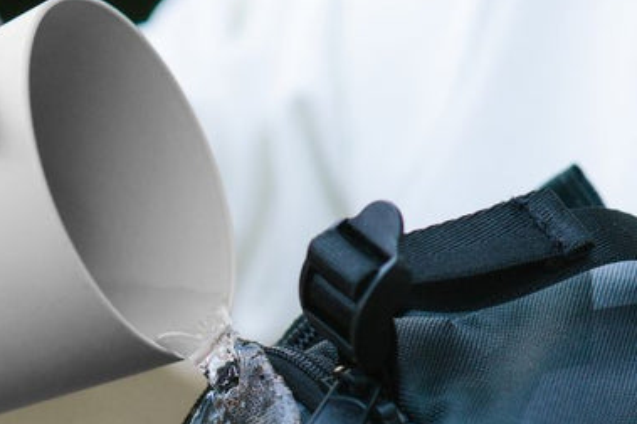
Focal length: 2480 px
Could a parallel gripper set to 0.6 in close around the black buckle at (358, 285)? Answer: Nope.
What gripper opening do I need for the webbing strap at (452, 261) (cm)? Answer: 2.8 cm.
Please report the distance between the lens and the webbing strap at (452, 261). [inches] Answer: 31.3 in.
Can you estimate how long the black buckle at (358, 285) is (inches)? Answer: 1.9 in.
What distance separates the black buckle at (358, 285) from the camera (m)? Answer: 0.752 m.
